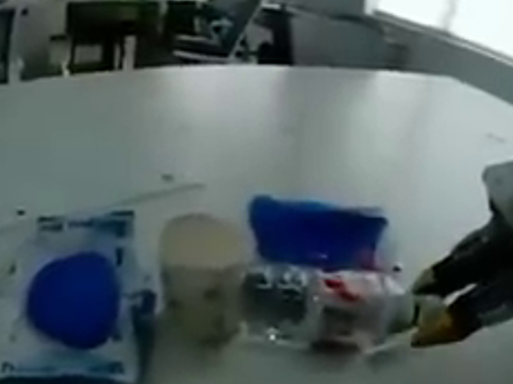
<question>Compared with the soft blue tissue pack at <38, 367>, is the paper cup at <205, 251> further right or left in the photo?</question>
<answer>Right.</answer>
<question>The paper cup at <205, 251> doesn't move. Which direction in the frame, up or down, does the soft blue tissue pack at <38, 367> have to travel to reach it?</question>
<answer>Up.</answer>
